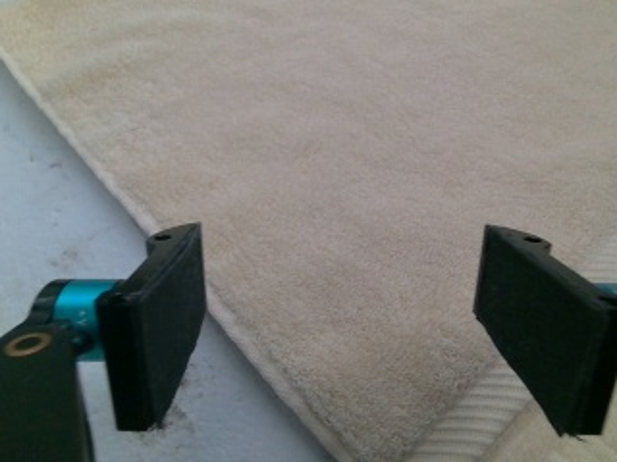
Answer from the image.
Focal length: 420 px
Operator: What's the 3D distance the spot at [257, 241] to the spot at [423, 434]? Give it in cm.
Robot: 8.8
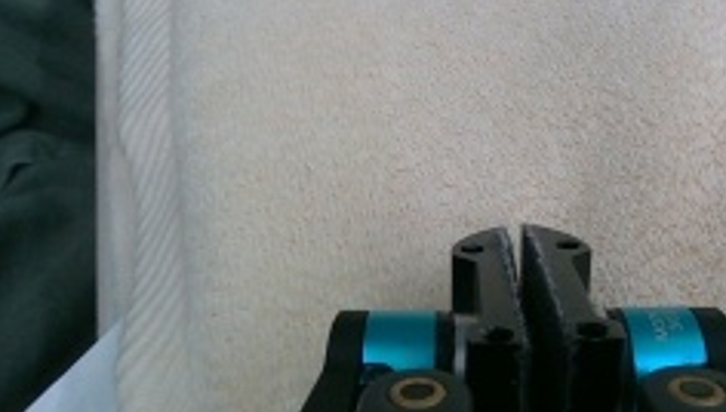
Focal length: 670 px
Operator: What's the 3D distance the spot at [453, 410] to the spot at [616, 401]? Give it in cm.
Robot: 2.2
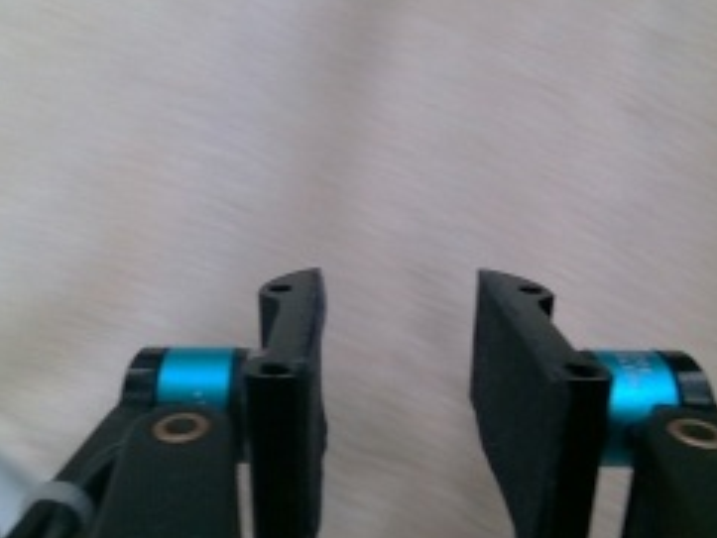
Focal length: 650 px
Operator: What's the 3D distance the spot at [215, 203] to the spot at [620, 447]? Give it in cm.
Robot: 13.6
